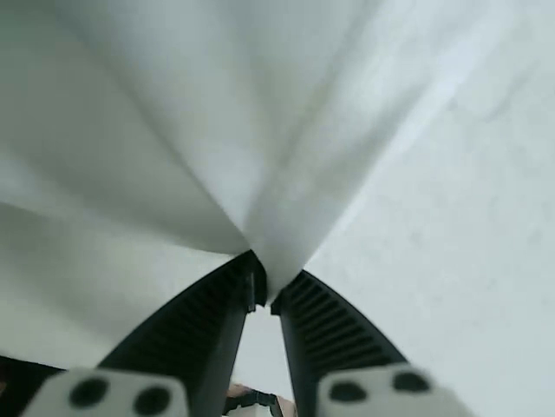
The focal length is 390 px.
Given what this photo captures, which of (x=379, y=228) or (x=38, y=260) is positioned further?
(x=38, y=260)

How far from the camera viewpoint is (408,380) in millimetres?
77

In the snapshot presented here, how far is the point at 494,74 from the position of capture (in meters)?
0.107

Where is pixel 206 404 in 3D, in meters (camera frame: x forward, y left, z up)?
(0.083, 0.017, -0.041)

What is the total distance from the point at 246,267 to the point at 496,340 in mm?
130

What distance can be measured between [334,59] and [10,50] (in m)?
0.099

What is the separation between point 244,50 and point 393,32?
4.1cm

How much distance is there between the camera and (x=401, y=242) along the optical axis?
0.150 metres

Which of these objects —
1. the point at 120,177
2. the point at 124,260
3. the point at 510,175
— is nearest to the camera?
the point at 510,175

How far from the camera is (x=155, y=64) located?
0.382 feet

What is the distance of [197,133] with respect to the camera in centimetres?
13.0

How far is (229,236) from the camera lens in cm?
15.9

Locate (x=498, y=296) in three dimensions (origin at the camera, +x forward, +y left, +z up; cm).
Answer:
(16.2, -8.7, -3.6)

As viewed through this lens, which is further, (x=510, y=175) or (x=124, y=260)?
(x=124, y=260)

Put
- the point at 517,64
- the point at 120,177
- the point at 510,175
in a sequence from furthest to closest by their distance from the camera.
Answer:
the point at 120,177 → the point at 510,175 → the point at 517,64

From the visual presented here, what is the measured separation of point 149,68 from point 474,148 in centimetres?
10.2

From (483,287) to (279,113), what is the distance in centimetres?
10.9

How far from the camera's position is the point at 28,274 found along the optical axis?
0.193 m

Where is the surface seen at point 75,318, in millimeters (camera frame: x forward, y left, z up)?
(213, 114, -59)

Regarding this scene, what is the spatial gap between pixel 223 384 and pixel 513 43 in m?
0.115

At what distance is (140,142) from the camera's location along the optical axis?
0.135 meters

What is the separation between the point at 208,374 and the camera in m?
0.084
